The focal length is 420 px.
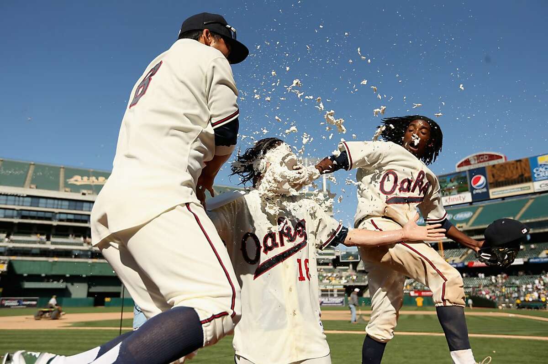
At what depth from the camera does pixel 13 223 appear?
4253cm

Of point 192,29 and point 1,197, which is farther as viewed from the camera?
point 1,197

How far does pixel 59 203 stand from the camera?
4494 cm

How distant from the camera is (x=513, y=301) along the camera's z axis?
2861 cm

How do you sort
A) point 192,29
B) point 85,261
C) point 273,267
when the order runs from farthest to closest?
point 85,261, point 273,267, point 192,29

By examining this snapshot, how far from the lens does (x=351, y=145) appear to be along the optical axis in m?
3.37

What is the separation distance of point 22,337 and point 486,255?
11742 mm

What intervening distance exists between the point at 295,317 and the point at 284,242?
0.47 m

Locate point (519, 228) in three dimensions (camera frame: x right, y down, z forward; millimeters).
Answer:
(2044, 384, 3459)

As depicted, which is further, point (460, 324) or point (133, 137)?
point (460, 324)

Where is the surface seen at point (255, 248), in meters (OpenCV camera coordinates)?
(-0.12, 0.42, 2.61)

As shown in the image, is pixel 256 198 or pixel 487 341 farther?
pixel 487 341

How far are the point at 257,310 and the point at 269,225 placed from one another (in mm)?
532

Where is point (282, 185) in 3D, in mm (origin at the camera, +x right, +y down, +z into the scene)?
(53, 23, 2625)

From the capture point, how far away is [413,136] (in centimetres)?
395

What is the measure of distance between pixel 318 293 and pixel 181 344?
152cm

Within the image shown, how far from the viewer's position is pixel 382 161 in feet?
11.7

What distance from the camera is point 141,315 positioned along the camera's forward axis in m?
4.30

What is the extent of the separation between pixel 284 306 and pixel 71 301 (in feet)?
114

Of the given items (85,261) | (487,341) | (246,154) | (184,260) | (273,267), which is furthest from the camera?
(85,261)

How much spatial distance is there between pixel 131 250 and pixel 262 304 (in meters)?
1.20

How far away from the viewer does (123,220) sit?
4.88 feet

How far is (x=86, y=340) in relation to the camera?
32.9 ft
